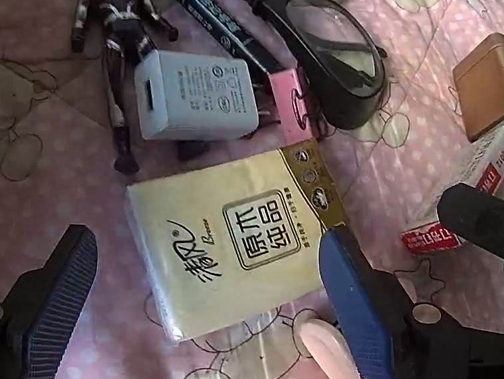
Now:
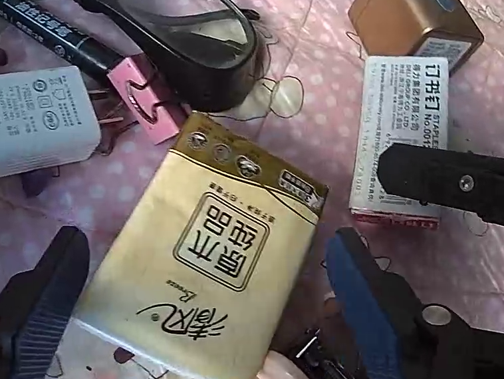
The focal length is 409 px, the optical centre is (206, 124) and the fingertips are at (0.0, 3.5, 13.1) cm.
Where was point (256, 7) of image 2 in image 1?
[384, 46]
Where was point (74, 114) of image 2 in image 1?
[241, 103]
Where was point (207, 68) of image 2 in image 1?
[348, 93]
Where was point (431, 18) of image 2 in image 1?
out of view
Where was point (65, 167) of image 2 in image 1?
[215, 143]
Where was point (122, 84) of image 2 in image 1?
[285, 90]
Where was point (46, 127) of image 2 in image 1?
[220, 109]
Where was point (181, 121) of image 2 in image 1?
[320, 130]
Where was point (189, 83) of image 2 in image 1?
[330, 100]
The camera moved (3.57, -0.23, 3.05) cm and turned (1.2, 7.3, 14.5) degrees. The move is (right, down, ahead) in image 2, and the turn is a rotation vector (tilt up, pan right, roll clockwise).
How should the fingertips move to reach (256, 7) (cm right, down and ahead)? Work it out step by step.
In image 1: (384, 46)
Lens distortion: too large to triangulate
Depth ≈ 20.3 cm
Right of the camera ≈ 2.6 cm
Down from the camera ≈ -6.0 cm
From the fingertips = (right, down, depth) - fingertips = (2.6, -6.0, 20.3) - (0.0, 3.5, 13.1) = (2.6, -9.5, 7.2) cm
If I closed now, would that point be between the fingertips? no
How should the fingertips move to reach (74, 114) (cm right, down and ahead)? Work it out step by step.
In image 1: (241, 103)
Lens distortion: small
With the camera's turn undone = (241, 103) rotated by (-1.2, -7.3, -14.5) degrees = (184, 110)
Disparity in x = 184 - 74 = 110 px
Pixels from centre = 184 - 206 = -22 px
Depth = (focal length · move right - pixels from centre · move ahead) / disparity = (409 · 3.57 - (-22) · 3.05) / 110 = (1460.13 - (-67.1)) / 110 = 1527.23 / 110 = 13.9 cm
Right of the camera ≈ -4.7 cm
Down from the camera ≈ -0.4 cm
From the fingertips = (right, down, depth) - fingertips = (-4.7, -0.4, 13.9) - (0.0, 3.5, 13.1) = (-4.7, -3.9, 0.8) cm
If I closed now, would that point be between the fingertips? no
